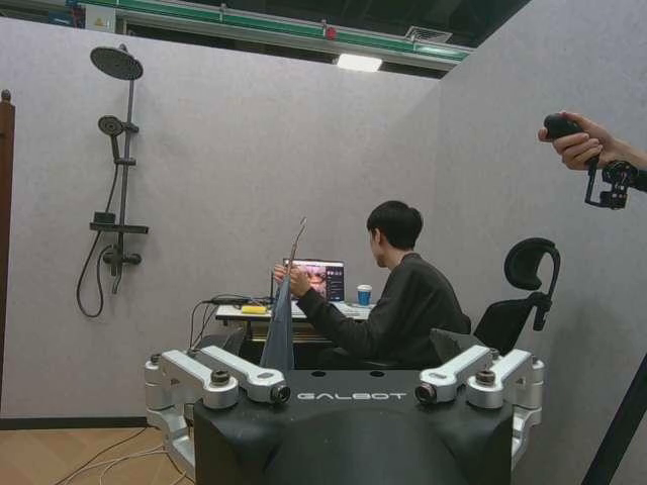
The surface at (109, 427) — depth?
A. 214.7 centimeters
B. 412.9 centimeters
A
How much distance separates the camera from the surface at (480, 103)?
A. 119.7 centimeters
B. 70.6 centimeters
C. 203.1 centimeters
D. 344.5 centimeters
C
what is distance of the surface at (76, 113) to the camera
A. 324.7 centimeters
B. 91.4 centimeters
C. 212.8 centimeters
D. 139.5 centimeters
C
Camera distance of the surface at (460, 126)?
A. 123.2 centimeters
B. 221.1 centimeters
B
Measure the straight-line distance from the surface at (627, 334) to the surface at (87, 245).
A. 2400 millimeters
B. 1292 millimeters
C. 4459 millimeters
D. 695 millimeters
A
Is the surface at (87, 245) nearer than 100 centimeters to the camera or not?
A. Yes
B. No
B
